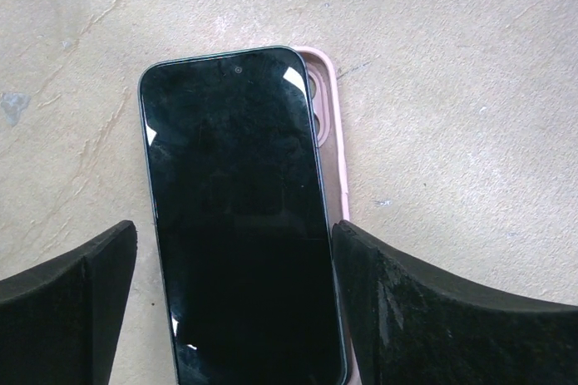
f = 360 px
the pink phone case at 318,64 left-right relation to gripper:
Right
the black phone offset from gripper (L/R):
0.004 m right
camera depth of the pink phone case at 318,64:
0.165 m
